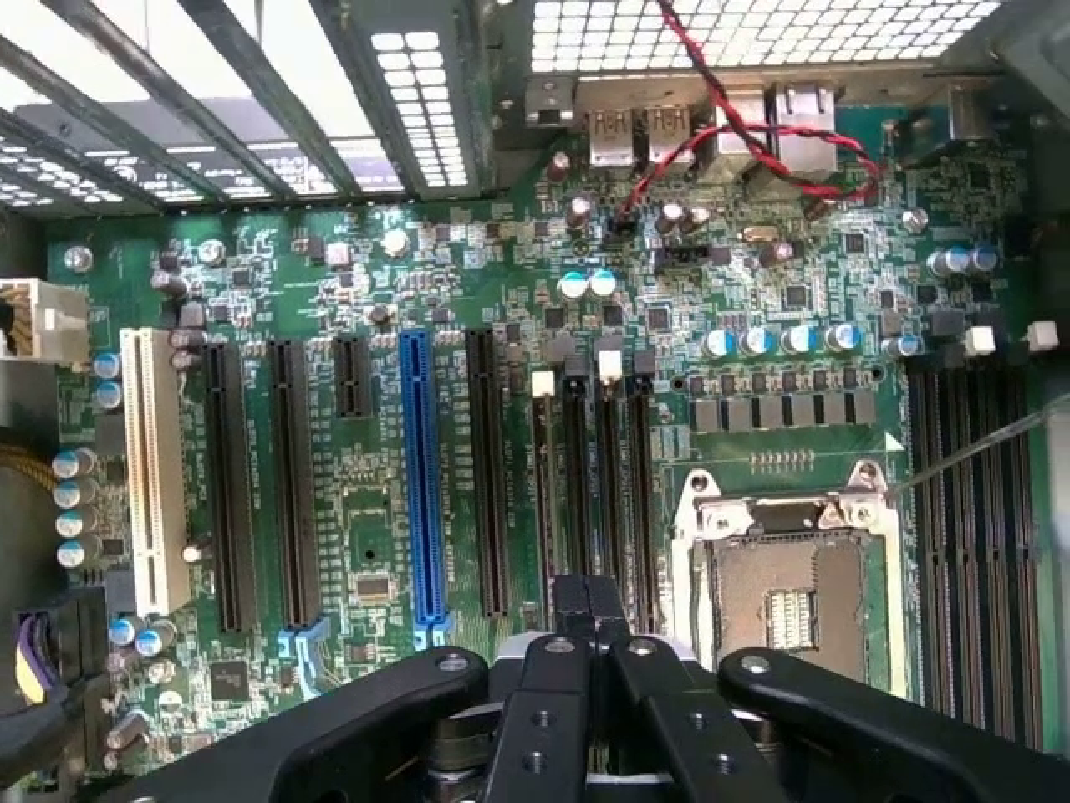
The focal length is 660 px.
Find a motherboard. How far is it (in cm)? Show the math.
Pixel: (351, 425)
Opposite edges: (65, 482), (912, 402)
Size in pixels = sqrt((912 - 65)^2 + (482 - 402)^2) = 851 px
Actual size: about 27.3 cm
Distance = focal length * actual size / size in pixels = 660 * 27.3 / 851 = 21.2 cm
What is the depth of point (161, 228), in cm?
20.9
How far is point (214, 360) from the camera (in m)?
0.20
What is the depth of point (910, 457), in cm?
21.7
